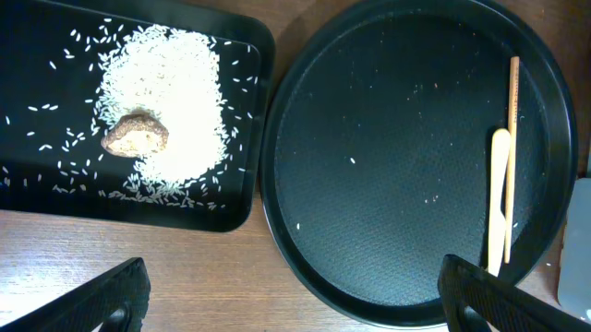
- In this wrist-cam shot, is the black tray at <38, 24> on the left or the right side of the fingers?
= left
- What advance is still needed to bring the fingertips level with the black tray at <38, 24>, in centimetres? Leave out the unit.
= 21.6
